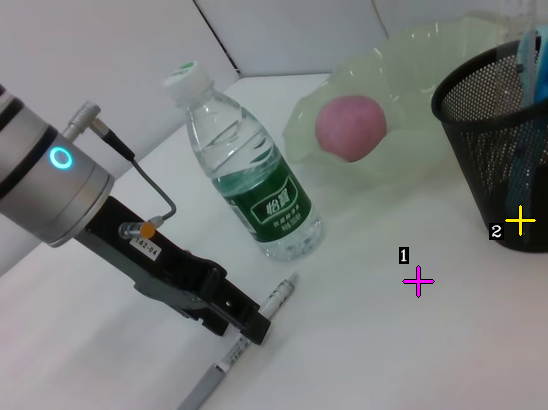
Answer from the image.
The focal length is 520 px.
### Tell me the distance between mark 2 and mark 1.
That's roughly 76 millimetres.

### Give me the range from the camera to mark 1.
Estimated at 352 millimetres.

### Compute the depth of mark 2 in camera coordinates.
Roughly 312 millimetres.

